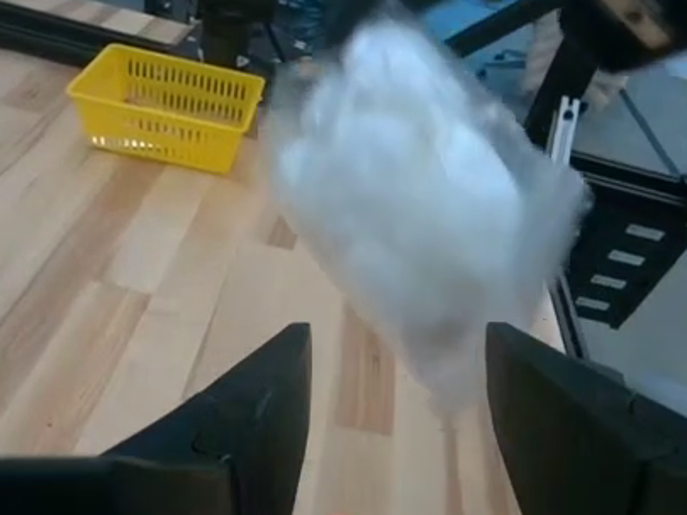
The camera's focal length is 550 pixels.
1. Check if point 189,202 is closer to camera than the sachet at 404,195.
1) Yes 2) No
2
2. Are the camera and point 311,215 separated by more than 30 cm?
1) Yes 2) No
2
